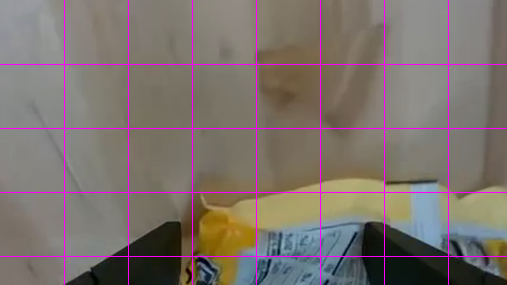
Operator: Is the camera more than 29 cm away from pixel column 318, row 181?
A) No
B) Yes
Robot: A
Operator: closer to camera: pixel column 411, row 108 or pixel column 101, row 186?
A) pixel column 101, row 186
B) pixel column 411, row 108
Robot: A
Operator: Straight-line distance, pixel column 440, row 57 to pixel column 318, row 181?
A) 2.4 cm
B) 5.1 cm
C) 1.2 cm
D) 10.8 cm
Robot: B
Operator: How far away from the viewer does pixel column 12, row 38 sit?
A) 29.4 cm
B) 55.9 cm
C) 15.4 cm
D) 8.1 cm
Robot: D
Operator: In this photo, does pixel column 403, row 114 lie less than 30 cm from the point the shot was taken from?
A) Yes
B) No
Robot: A
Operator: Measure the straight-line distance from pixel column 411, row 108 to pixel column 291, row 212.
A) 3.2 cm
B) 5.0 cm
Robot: B
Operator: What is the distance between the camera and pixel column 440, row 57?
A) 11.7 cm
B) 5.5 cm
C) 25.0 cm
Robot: A
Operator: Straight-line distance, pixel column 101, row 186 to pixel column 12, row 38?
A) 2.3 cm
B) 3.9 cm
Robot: B
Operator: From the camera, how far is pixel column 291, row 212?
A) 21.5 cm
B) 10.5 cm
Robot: B
